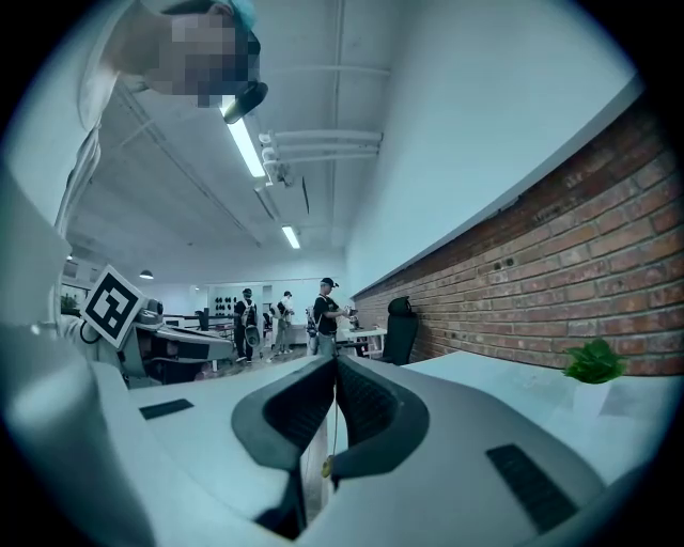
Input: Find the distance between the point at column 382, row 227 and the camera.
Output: about 177.7 centimetres
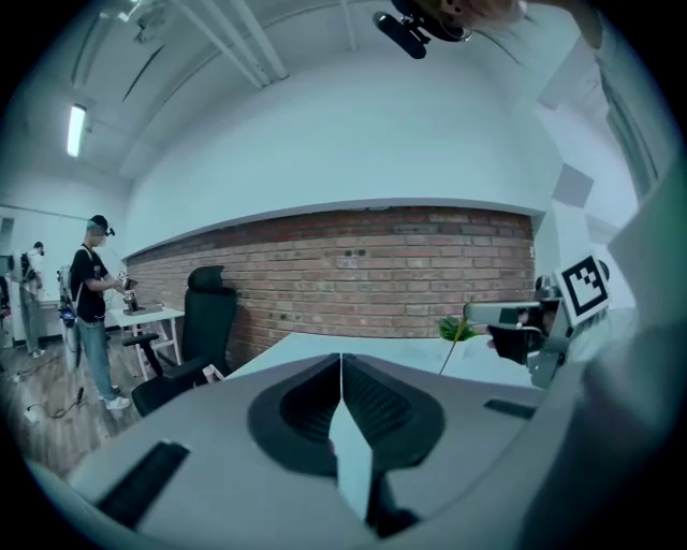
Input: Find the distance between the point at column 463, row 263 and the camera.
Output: about 71.7 centimetres
